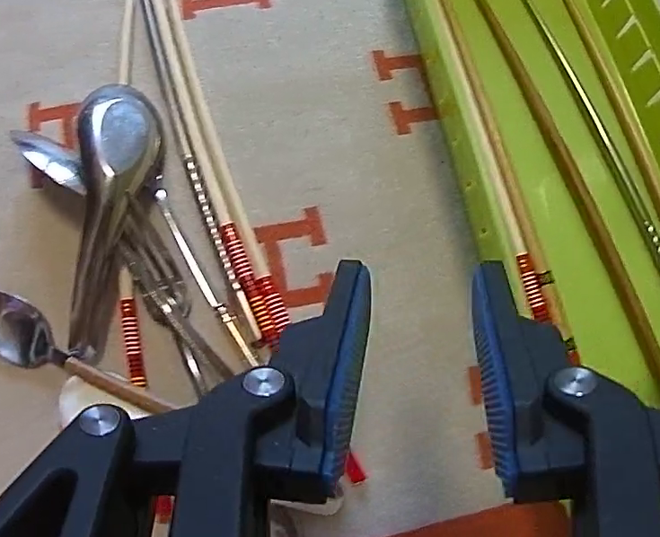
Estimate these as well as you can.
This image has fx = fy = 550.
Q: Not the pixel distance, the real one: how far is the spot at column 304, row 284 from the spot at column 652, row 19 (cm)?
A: 20.2 centimeters
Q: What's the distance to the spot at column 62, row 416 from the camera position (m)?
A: 0.215 meters
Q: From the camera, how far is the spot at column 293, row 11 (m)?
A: 0.251 meters
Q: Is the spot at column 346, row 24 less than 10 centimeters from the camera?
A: no
